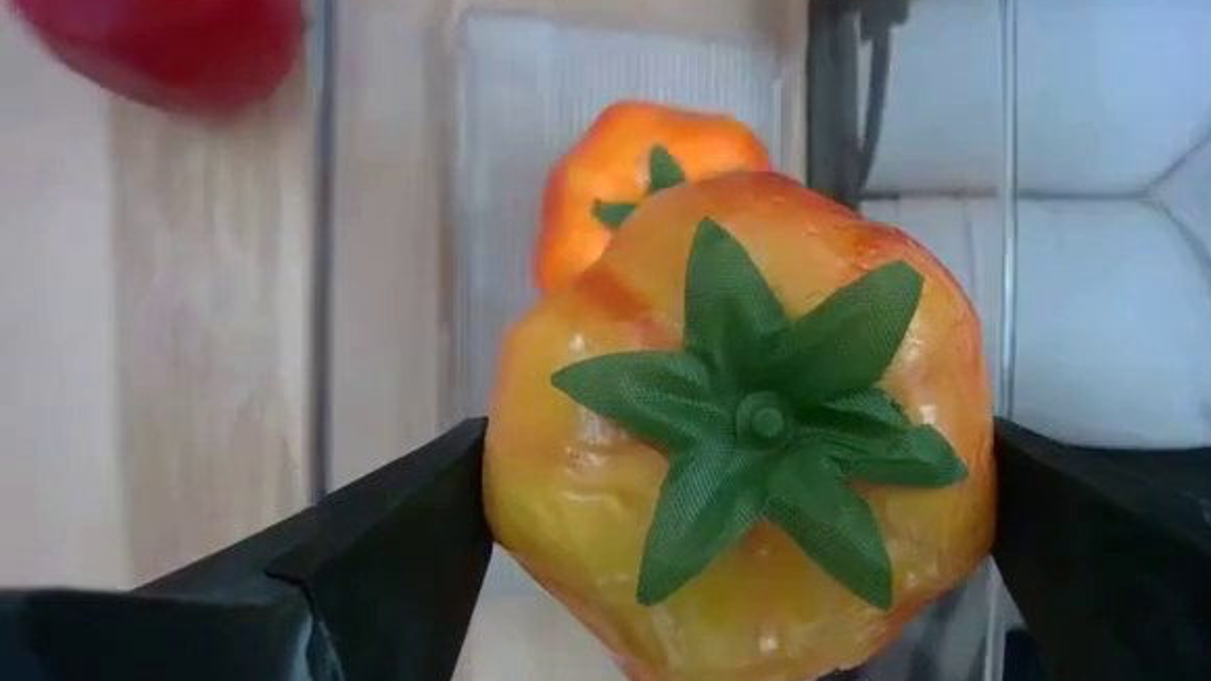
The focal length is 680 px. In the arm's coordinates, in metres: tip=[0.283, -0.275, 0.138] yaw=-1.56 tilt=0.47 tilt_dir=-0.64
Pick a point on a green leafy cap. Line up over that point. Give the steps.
Green leafy cap: pixel (763, 410)
Where the gripper would land: (737, 454)
Gap right in the picture ≈ -0.006 m, after correcting for the viewing angle (in raw pixels, the point is right of the landing spot)
Gap up in the picture ≈ 0.009 m
Picture right, in the arm's axes = (cos(yaw), sin(yaw)) = (cos(-1.56), sin(-1.56)) = (0.011, -1.000)
Picture up, in the arm's axes = (-sin(yaw), cos(yaw)) = (1.000, 0.011)
Move = gap right × picture right + gap up × picture up = -0.006 × (0.011, -1.000) + 0.009 × (1.000, 0.011) = (0.009, 0.006) m
New position = tip + move = (0.283, -0.275) + (0.009, 0.006) = (0.292, -0.269) m
Length of the move = √(0.009² + 0.006²) = 0.011 m
Lined up already (within 0.02 m)? 0.011 < 0.02, so yes
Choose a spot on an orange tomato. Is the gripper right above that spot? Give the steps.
Orange tomato: pixel (600, 174)
Where the gripper would land: (737, 454)
Gap right in the picture ≈ -0.009 m
Gap up in the picture ≈ 0.063 m
Picture right, in the arm's axes = (cos(yaw), sin(yaw)) = (cos(-1.56), sin(-1.56)) = (0.011, -1.000)
Picture up, in the arm's axes = (-sin(yaw), cos(yaw)) = (1.000, 0.011)
Move = gap right × picture right + gap up × picture up = -0.009 × (0.011, -1.000) + 0.063 × (1.000, 0.011) = (0.063, 0.010) m
New position = tip + move = (0.283, -0.275) + (0.063, 0.010) = (0.346, -0.265) m
Length of the move = √(0.063² + 0.010²) = 0.064 m
Lined up (within 0.02 m)? 0.064 ≥ 0.02, so no
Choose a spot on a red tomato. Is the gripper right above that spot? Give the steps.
Red tomato: pixel (174, 26)
Where the gripper would land: (737, 454)
Gap right in the picture ≈ -0.113 m
Gap up in the picture ≈ 0.099 m
Picture right, in the arm's axes = (cos(yaw), sin(yaw)) = (cos(-1.56), sin(-1.56)) = (0.011, -1.000)
Picture up, in the arm's axes = (-sin(yaw), cos(yaw)) = (1.000, 0.011)
Move = gap right × picture right + gap up × picture up = -0.113 × (0.011, -1.000) + 0.099 × (1.000, 0.011) = (0.098, 0.114) m
New position = tip + move = (0.283, -0.275) + (0.098, 0.114) = (0.381, -0.161) m
Length of the move = √(0.098² + 0.114²) = 0.150 m
Lined up (within 0.02 m)? 0.150 ≥ 0.02, so no
